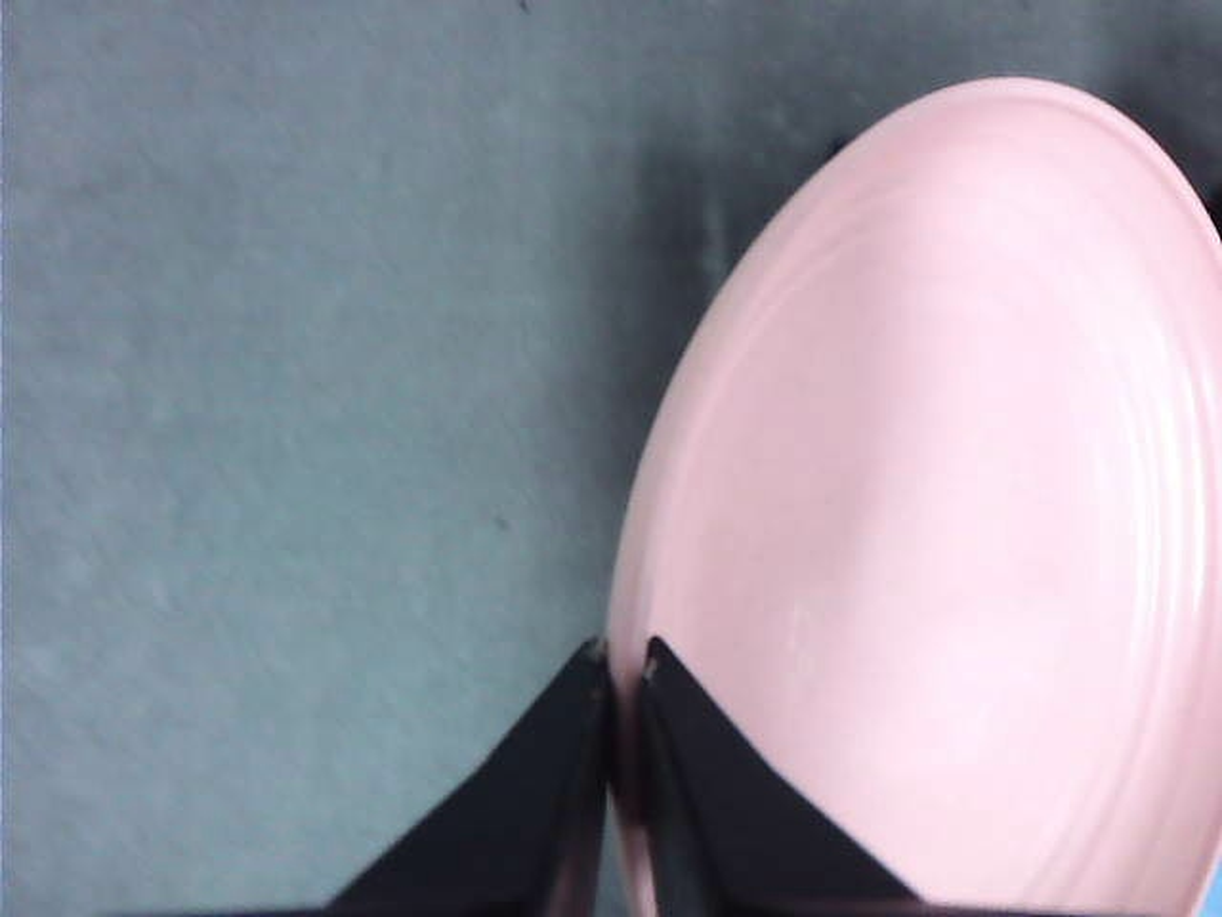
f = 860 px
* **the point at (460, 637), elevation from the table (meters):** 0.00
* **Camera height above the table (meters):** 0.37
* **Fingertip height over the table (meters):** 0.24
